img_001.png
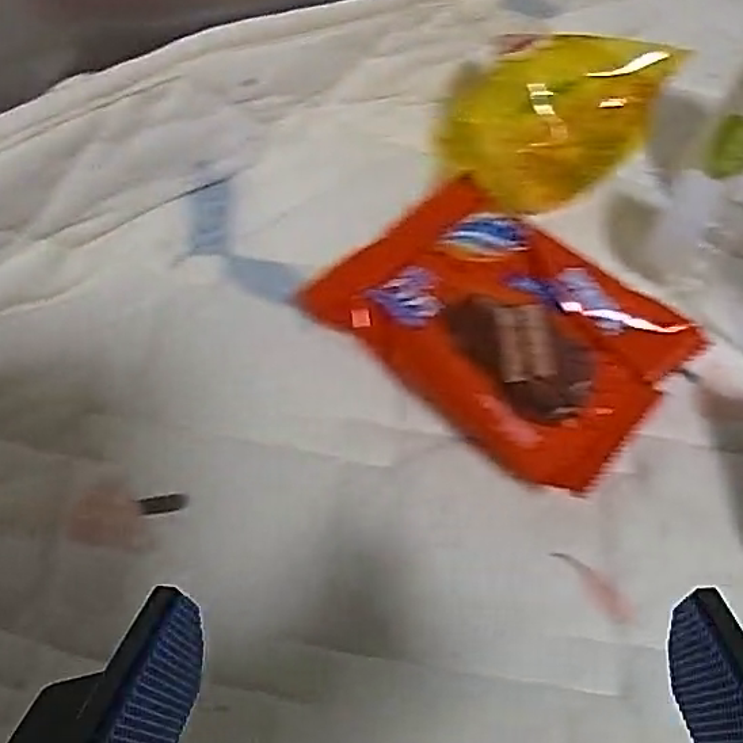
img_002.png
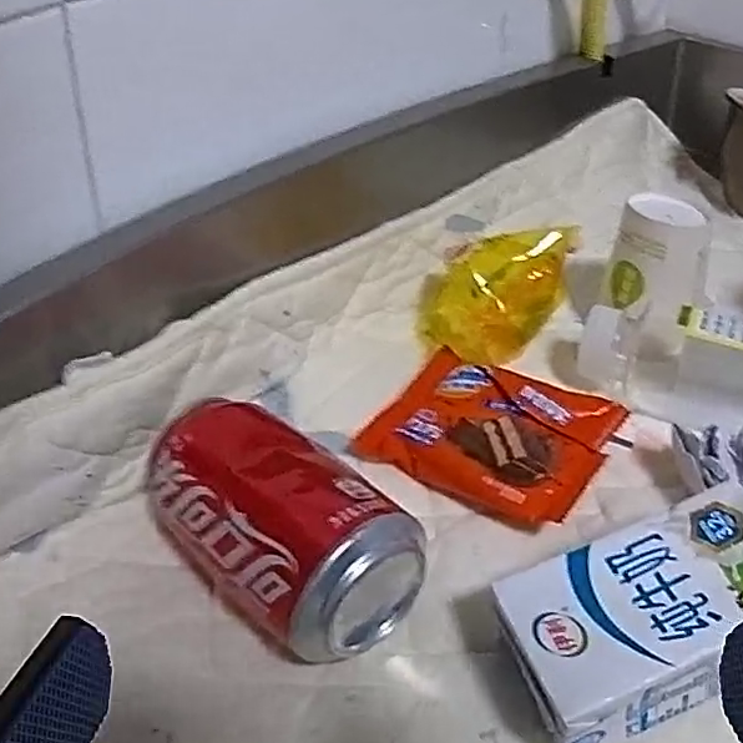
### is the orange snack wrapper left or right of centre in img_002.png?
right

